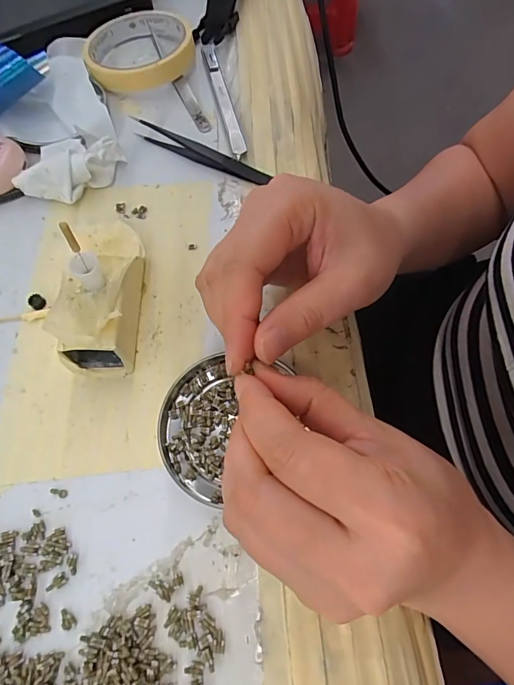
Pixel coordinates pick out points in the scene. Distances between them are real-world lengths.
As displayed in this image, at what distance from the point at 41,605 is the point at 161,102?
13.53 inches

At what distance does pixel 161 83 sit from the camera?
32.4cm

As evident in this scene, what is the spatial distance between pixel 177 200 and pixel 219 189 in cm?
3.1

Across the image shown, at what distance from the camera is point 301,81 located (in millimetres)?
326

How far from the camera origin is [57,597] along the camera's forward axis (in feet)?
0.61

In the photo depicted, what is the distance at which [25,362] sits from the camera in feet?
0.77

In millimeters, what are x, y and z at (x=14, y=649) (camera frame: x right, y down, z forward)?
(-105, 133, 178)

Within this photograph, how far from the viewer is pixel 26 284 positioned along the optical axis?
0.839 feet

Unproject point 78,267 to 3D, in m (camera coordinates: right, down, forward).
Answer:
(-0.090, -0.038, 0.206)

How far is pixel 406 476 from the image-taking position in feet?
0.44

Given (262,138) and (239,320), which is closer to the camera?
(239,320)

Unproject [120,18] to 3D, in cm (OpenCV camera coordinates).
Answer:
(-11.6, -27.8, 35.2)

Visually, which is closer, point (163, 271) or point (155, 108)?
point (163, 271)

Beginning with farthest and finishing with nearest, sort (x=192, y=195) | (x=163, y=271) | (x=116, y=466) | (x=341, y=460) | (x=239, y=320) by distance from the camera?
1. (x=192, y=195)
2. (x=163, y=271)
3. (x=116, y=466)
4. (x=239, y=320)
5. (x=341, y=460)

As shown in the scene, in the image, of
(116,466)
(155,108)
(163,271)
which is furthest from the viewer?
(155,108)

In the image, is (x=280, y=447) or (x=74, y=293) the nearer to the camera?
(x=280, y=447)

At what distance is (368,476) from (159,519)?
0.12m

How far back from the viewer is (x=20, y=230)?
27.8 cm

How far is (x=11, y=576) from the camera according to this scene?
188 mm

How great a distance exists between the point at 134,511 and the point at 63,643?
0.193 ft

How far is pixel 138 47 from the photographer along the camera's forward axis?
1.191 ft

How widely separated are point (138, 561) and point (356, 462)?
0.12 m

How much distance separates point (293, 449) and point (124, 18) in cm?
40.2
